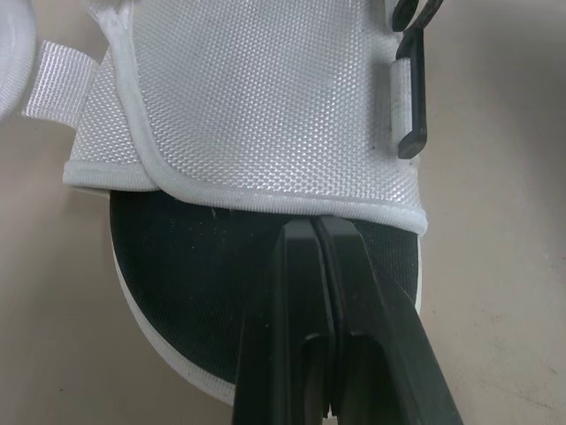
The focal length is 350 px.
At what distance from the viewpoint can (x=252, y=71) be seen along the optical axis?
0.113 metres

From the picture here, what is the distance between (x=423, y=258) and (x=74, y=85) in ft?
0.445

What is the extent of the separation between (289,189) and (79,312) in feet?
0.250

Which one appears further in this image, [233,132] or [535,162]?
[535,162]

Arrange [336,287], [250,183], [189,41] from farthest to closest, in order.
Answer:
[189,41]
[250,183]
[336,287]

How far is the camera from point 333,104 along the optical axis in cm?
10.6

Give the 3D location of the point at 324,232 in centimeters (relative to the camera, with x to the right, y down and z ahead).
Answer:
(0.8, 0.4, 7.4)

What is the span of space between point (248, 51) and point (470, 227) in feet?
0.313

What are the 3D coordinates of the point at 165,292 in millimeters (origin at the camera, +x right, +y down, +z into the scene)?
(-35, 23, 100)

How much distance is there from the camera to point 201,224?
10.5 cm

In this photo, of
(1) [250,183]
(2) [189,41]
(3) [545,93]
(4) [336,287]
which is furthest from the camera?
(3) [545,93]

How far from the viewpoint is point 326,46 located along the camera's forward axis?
114 mm

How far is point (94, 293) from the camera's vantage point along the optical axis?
0.109 meters

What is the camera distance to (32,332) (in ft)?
0.344

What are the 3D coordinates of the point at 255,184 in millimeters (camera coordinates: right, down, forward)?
(-8, -8, 97)

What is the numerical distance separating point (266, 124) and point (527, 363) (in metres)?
0.100

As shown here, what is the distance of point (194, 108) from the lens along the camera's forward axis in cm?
11.1

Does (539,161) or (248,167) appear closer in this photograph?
(248,167)

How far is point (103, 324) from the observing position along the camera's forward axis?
103 millimetres

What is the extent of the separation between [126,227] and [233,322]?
48 millimetres

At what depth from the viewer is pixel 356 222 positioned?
0.099 m

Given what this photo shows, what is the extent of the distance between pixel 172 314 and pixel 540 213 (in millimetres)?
126
